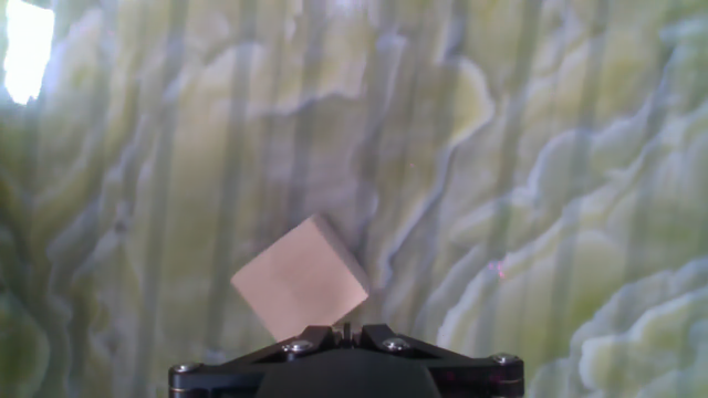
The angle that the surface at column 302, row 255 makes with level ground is 7°.
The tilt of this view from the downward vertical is 4°.
